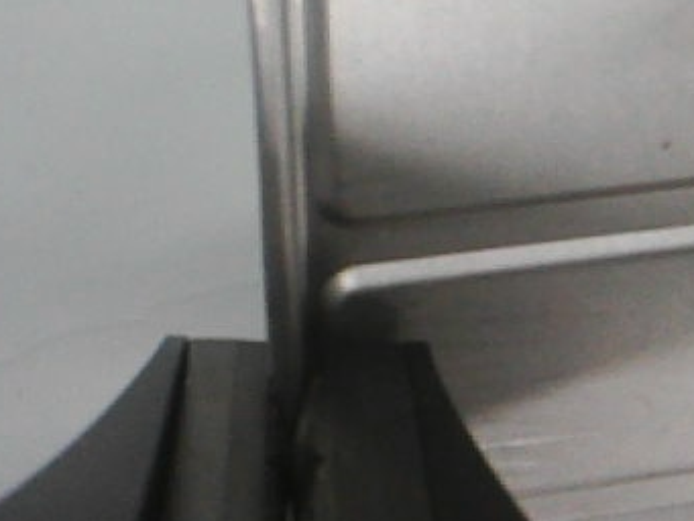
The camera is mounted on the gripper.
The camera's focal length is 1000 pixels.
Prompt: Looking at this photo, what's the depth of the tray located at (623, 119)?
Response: 12cm.

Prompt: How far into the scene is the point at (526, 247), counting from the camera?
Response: 12cm.

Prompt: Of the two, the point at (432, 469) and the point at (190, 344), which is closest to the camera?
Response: The point at (432, 469).

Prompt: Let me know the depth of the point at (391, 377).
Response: 10cm.

